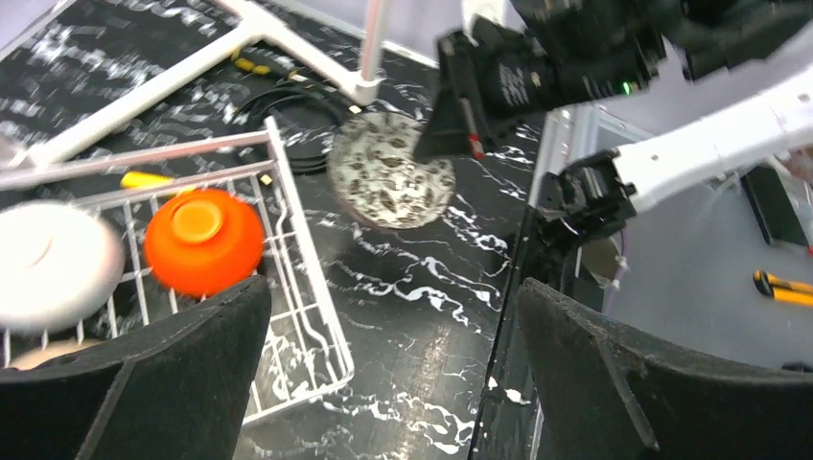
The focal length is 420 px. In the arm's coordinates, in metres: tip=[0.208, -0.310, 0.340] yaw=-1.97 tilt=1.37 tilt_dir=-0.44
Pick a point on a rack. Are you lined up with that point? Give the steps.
Rack: pixel (306, 368)
Spot straight below the gripper: (325, 393)
Gap right in the image ≈ -0.022 m
Gap up in the image ≈ 0.024 m
Image right, in the arm's axes = (cos(yaw), sin(yaw)) = (cos(-1.97), sin(-1.97)) = (-0.389, -0.921)
Image up, in the arm's axes = (-sin(yaw), cos(yaw)) = (0.921, -0.389)
Move = gap right × image right + gap up × image up = -0.022 × (-0.389, -0.921) + 0.024 × (0.921, -0.389) = (0.031, 0.011) m
Goal = tip + move = (0.208, -0.310) + (0.031, 0.011) = (0.239, -0.299) m
Length of the move = √(0.031² + 0.011²) = 0.033 m
Lined up (within 0.02 m)? 0.033 ≥ 0.02, so no
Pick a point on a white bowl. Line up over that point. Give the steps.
White bowl: pixel (60, 243)
Spot straight below the gripper: (325, 393)
Gap right in the image ≈ -0.235 m
Gap up in the image ≈ 0.096 m
Image right, in the arm's axes = (cos(yaw), sin(yaw)) = (cos(-1.97), sin(-1.97)) = (-0.389, -0.921)
Image up, in the arm's axes = (-sin(yaw), cos(yaw)) = (0.921, -0.389)
Move = gap right × image right + gap up × image up = -0.235 × (-0.389, -0.921) + 0.096 × (0.921, -0.389) = (0.180, 0.179) m
Goal = tip + move = (0.208, -0.310) + (0.180, 0.179) = (0.388, -0.131) m
Length of the move = √(0.180² + 0.179²) = 0.254 m
Already lined up (within 0.02 m)? 0.254 ≥ 0.02, so no
